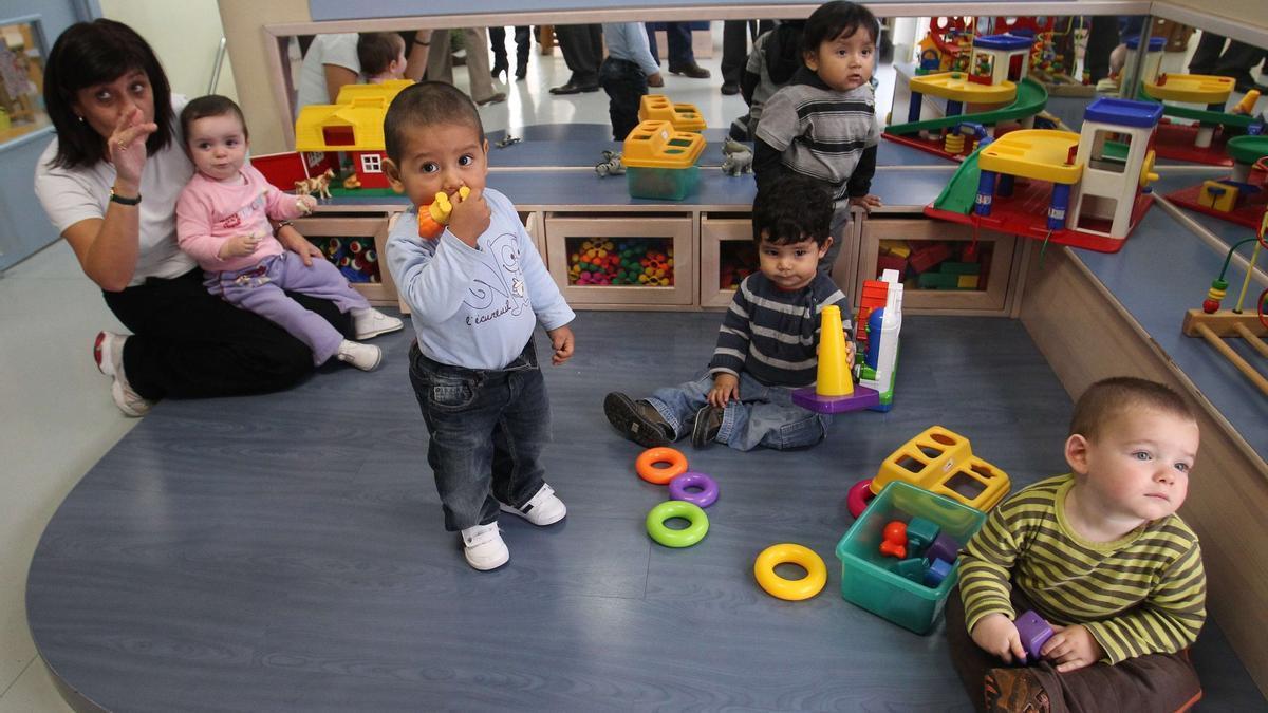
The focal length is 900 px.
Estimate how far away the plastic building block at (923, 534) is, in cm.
148.8
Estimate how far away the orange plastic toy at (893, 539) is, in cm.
151.9
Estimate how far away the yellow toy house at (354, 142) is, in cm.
243.4
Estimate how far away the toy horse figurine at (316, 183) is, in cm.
243.6
